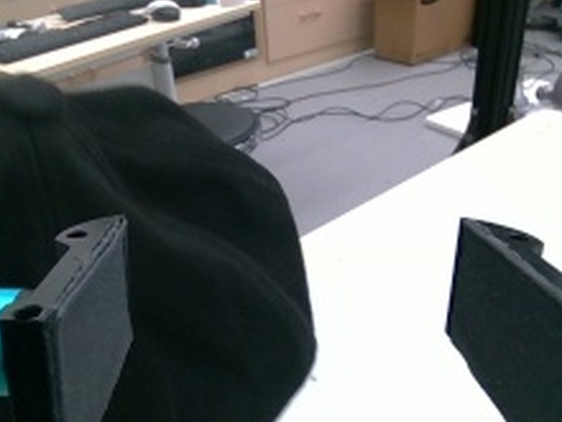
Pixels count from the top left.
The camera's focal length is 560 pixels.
I need to know: is pixel <376, 374> over 0.17 meters from the camera?
Yes.

How far does pixel <279, 116> lie from the point of view of this shot? Use metres. No need to be exact.
Approximately 2.6 meters.

Find out if pixel <410, 164> is farther than 4.6 meters from the camera
No.

distance camera pixel <384, 126>
Use metres. No need to be exact.
Approximately 2.4 meters.

From where this photo was taken, how far away is pixel <535, 234>? Use metres. No need to be exact.
Approximately 0.6 meters.

